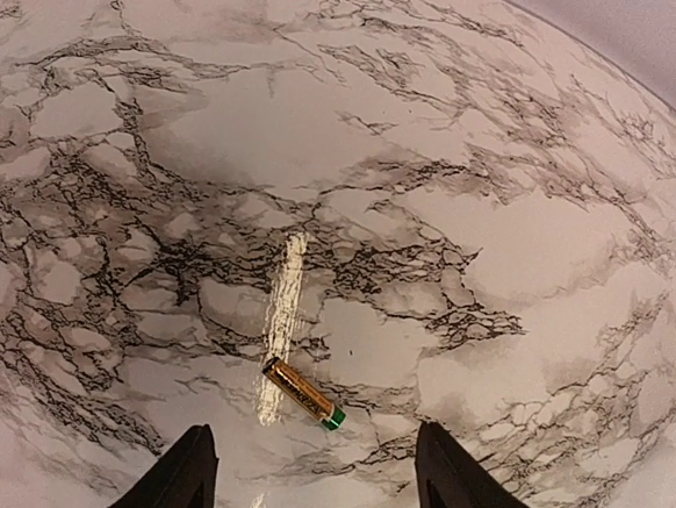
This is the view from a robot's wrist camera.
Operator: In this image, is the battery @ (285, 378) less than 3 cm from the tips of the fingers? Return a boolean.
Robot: False
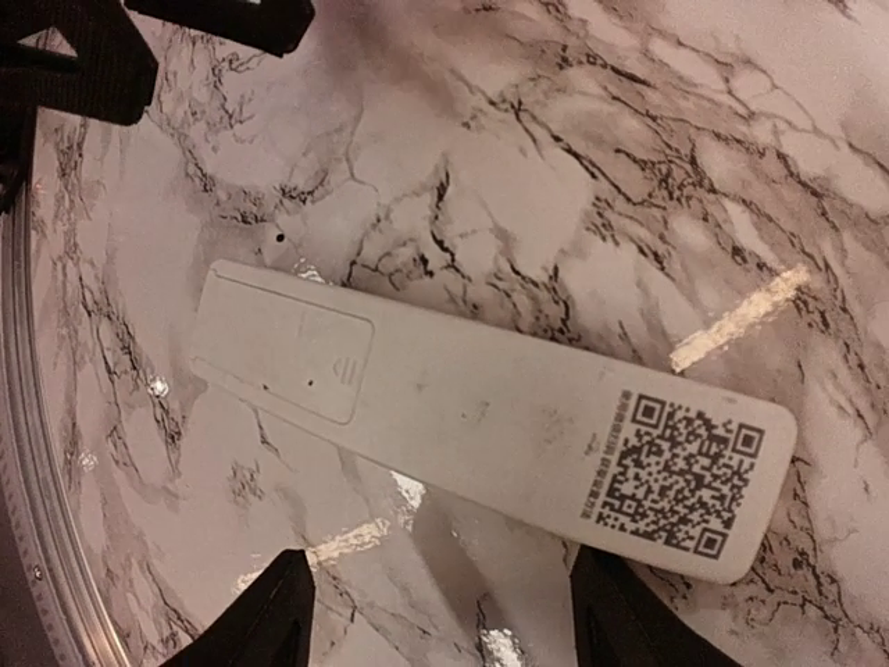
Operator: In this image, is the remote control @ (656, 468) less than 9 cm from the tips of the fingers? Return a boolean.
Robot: True
